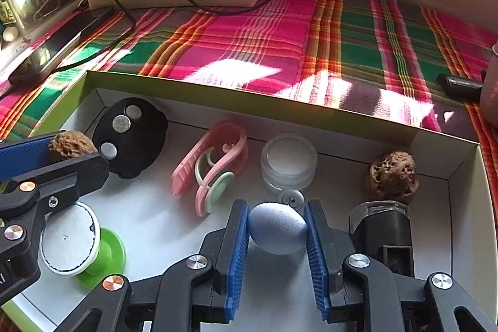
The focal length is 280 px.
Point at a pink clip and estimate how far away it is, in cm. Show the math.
Pixel: (215, 164)
Opposite edges: (191, 149), (230, 179)
Size in the image = sqrt((230 - 191)^2 + (179 - 149)^2) = 49 px
True size ≈ 2.4 cm
Distance = focal length * true size / size in the image = 280 * 2.4 / 49 = 13.7 cm
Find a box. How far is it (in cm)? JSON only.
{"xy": [463, 220], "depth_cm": 11.3}
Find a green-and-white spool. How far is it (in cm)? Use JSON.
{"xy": [82, 245], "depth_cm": 8.4}
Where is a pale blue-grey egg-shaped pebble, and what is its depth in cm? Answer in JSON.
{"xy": [277, 227], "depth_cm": 10.4}
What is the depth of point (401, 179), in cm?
11.1
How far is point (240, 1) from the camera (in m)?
0.28
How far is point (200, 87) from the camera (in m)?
0.14
